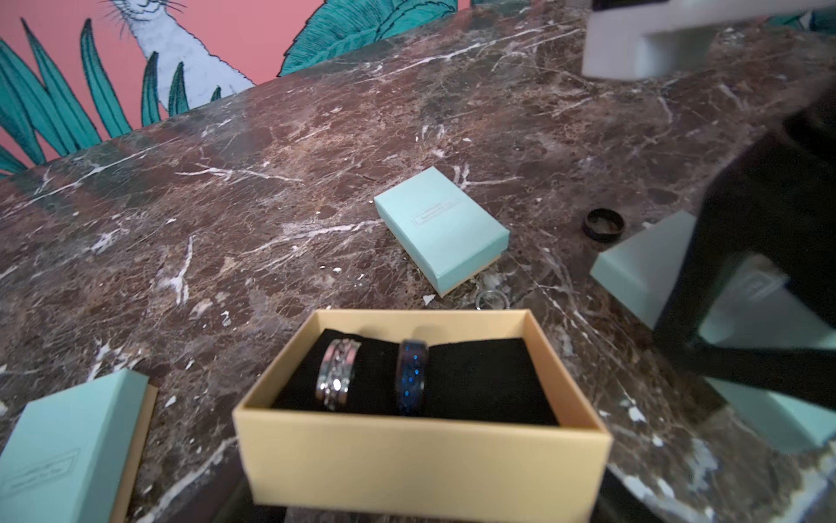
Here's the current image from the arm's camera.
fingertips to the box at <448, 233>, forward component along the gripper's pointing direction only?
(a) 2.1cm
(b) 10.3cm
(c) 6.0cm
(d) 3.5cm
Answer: b
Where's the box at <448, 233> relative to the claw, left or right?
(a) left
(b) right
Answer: b
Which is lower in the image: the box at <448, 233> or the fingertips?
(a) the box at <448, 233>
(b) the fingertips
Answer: b
